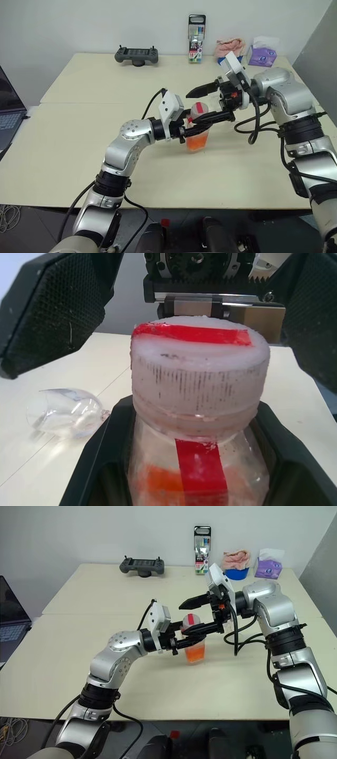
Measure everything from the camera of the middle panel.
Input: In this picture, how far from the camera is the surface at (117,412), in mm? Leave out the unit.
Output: 71
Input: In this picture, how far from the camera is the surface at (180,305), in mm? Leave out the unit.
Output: 108
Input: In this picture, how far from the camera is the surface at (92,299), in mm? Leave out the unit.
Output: 74
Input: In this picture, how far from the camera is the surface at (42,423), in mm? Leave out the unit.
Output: 280
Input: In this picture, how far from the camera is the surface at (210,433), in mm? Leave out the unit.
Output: 58
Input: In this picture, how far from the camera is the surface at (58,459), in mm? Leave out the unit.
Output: 263
